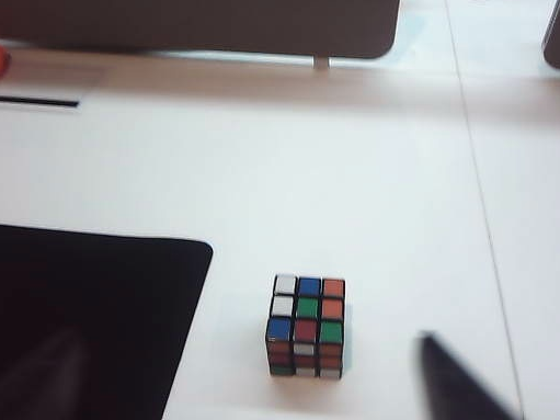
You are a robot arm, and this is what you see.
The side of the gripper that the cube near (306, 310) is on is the right.
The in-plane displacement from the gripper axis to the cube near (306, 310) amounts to 10 mm to the right and 219 mm down.
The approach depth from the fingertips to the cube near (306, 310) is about 201 mm.
